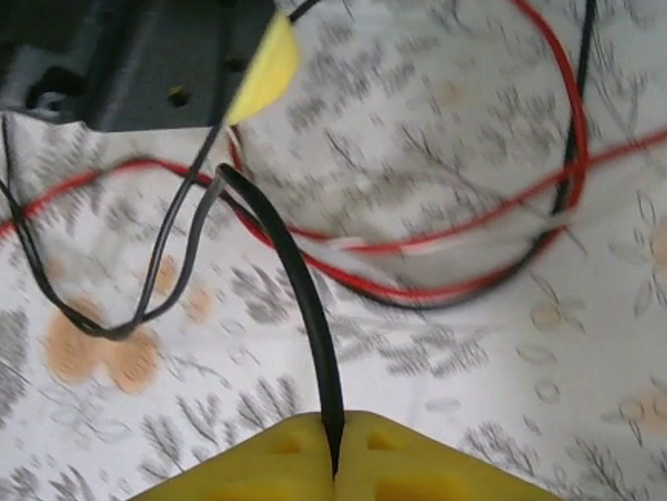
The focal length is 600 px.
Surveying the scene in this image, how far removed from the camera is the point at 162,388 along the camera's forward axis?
0.25 m

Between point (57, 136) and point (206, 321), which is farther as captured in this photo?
point (57, 136)

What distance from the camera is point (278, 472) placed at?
0.244 feet

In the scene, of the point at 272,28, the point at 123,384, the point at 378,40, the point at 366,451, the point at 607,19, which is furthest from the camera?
the point at 123,384

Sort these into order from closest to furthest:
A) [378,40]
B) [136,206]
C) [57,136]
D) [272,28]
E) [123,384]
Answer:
[272,28] < [378,40] < [123,384] < [136,206] < [57,136]

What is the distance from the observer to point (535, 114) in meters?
0.20

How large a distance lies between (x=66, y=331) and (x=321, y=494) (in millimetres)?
255

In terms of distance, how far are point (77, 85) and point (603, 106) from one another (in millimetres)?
159

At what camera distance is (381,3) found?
24.5 centimetres

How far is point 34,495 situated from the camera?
10.84 inches

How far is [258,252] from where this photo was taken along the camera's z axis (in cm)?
24.7

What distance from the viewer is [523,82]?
209 mm

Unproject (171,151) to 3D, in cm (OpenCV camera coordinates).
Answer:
(-7.8, -4.8, 28.4)

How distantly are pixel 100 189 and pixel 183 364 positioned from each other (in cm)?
10.8

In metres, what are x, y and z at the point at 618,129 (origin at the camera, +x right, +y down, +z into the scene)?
(0.091, -0.039, 0.191)

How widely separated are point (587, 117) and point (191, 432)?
0.618 ft

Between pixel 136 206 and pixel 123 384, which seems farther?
pixel 136 206

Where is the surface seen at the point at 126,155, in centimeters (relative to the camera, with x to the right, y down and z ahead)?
(-10.4, -4.8, 29.8)

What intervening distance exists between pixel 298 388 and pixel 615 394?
0.349ft

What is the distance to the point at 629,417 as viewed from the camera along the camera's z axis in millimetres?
173

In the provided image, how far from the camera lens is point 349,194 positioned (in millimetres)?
232

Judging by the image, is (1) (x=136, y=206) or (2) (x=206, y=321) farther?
(1) (x=136, y=206)

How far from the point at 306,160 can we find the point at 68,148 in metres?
0.16
